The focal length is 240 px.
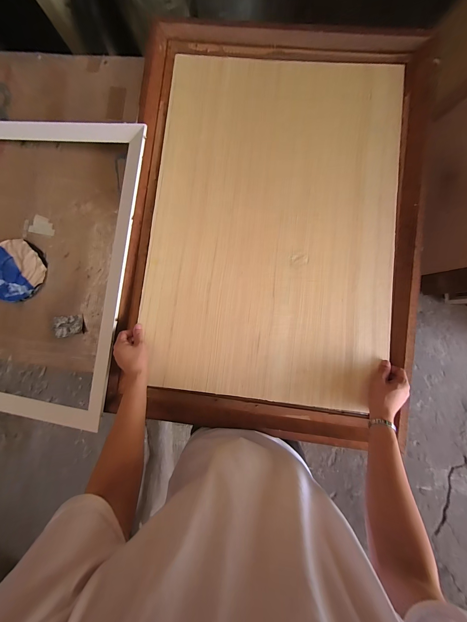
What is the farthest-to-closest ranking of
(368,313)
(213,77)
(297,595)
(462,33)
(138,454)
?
(462,33) → (213,77) → (368,313) → (138,454) → (297,595)

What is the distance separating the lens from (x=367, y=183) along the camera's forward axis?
615 mm

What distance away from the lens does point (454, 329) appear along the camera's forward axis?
1326mm

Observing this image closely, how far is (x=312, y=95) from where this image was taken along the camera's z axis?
64.5 centimetres

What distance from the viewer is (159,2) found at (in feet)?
3.144

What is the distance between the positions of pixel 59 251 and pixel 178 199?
372 millimetres

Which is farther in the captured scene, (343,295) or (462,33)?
(462,33)

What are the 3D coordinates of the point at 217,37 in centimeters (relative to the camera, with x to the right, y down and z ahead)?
(-4.4, -74.8, 66.6)

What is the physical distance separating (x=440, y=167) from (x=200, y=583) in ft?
5.616

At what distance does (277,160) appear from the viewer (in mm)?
634

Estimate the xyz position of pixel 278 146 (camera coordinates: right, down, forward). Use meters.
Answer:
(0.119, -0.430, 0.638)

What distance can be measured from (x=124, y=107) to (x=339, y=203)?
2.193 ft

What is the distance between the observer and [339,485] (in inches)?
51.35

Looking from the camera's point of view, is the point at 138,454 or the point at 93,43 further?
the point at 93,43

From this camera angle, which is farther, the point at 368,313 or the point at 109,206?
the point at 109,206

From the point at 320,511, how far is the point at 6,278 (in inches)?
35.98

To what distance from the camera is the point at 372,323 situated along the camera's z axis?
0.583 m

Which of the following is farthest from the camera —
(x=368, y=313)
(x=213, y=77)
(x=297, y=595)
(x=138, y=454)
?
(x=213, y=77)

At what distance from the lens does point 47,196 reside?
0.692 metres

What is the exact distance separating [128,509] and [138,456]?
78 millimetres

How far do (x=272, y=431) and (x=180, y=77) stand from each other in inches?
37.96

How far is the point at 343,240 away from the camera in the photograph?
23.87 inches

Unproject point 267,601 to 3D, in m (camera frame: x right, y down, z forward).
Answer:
(0.028, 0.234, 0.196)
